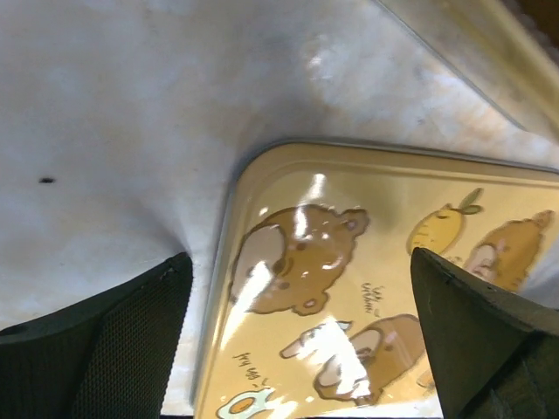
Compute the depth of point <318, 136> in camera coordinates. Give it in cm. -> 13.6
nearer the camera? point <207, 127> or point <199, 245> -> point <207, 127>
Is point <507, 372> further back in the scene than point <101, 209>? -> No
how far away is point <62, 343> from the camera in this shot
Give it in cm. -> 7.0
How far do you reckon point <318, 136> is from point <199, 245>? Give it in cm. -> 6.3
Say how far point <207, 127> is from point <478, 368>. Give it in cm. -> 10.3
What depth would a depth sensor at the camera report for point <478, 368>? Give it in cm. -> 9.0
Let me check the distance from point <507, 372> to point <101, 209>. Give it in cm. -> 12.5
